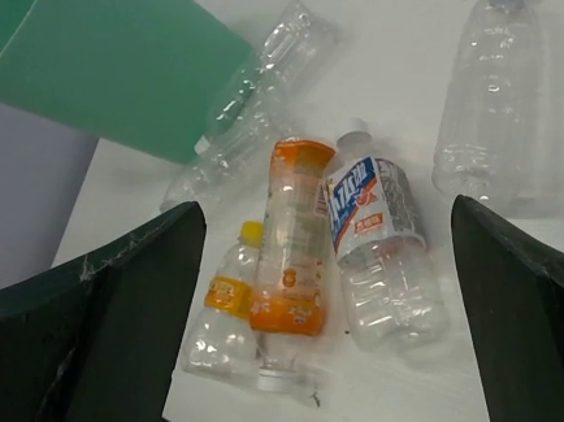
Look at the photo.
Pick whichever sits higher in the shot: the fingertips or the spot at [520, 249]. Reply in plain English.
In the shot, the fingertips appear higher than the spot at [520, 249].

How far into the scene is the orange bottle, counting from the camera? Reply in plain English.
Around 42.1 centimeters.

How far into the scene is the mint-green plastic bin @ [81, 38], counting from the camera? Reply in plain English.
Around 48.3 centimeters.

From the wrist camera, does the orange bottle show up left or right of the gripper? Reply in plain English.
That's left.

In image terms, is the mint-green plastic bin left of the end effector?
yes

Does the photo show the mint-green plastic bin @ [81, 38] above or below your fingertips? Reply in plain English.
In the photo, the mint-green plastic bin @ [81, 38] is above the fingertips.

